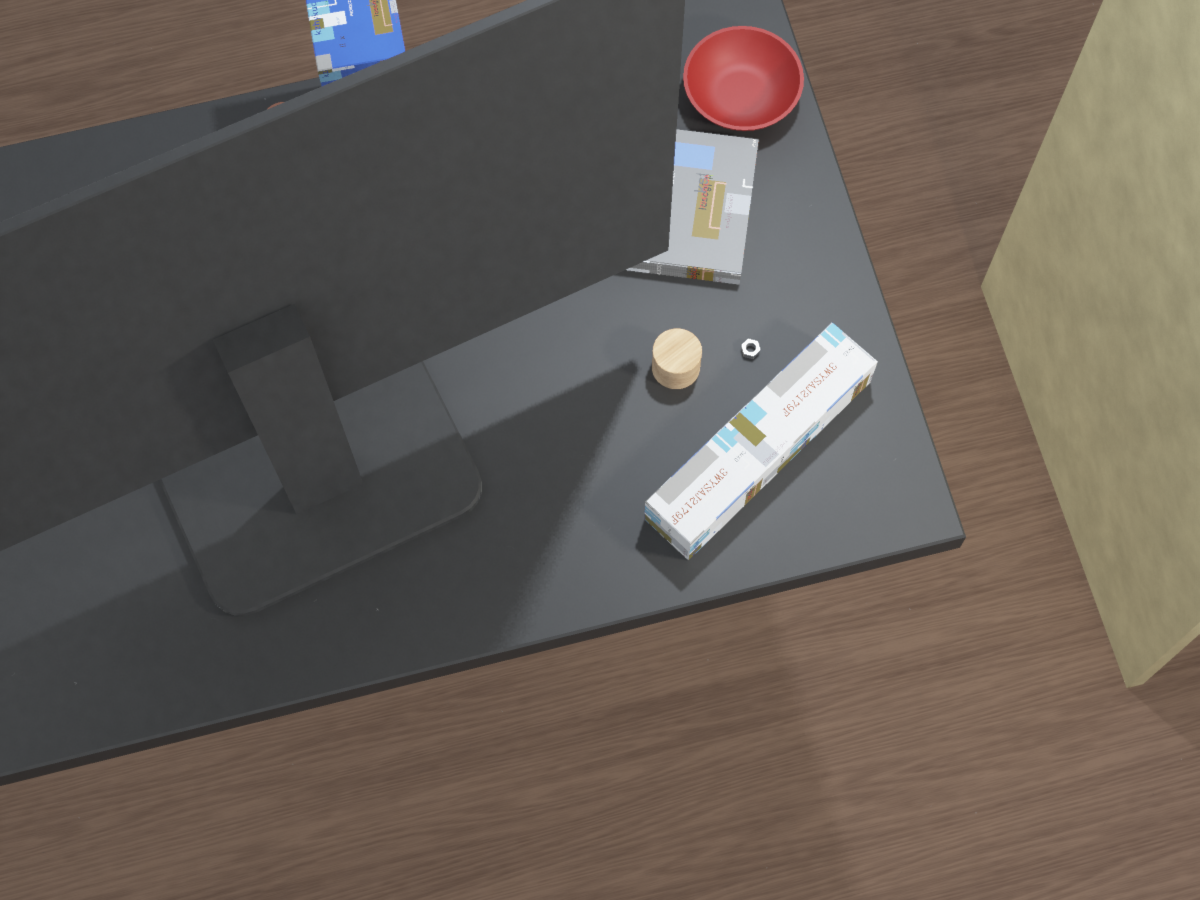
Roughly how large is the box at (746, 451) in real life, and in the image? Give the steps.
True size: about 20.9 cm
Endpoints: (662, 535), (857, 344)
Size in pixels = sqrt((857 - 662)^2 + (535 - 344)^2) = 273 px
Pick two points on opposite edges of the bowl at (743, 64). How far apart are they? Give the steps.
True size: about 8.8 cm
Endpoints: (743, 26), (743, 130)
Size in pixels = 130 - 26 = 104 px
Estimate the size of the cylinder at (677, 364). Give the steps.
True size: about 4.5 cm
Endpoints: (677, 329), (677, 388)
Size in pixels = 388 - 329 = 59 px
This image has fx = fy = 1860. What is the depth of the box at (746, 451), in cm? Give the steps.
Distance = focal length * true size / size in pixels = 1860 * 20.9 / 273 = 142.4 cm
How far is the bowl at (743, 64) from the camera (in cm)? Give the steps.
Distance = focal length * true size / size in pixels = 1860 * 8.8 / 104 = 157.4 cm
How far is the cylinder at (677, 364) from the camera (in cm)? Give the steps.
Distance = focal length * true size / size in pixels = 1860 * 4.5 / 59 = 141.9 cm
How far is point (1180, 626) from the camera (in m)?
1.962
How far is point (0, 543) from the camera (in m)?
1.270
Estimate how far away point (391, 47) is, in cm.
135.6
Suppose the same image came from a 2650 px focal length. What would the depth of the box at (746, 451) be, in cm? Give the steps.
Distance = focal length * true size / size in pixels = 2650 * 20.9 / 273 = 202.9 cm
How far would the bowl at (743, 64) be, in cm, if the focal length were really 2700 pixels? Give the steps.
Distance = focal length * true size / size in pixels = 2700 * 8.8 / 104 = 228.5 cm
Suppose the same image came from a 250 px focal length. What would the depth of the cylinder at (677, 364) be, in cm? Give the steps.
Distance = focal length * true size / size in pixels = 250 * 4.5 / 59 = 19.1 cm
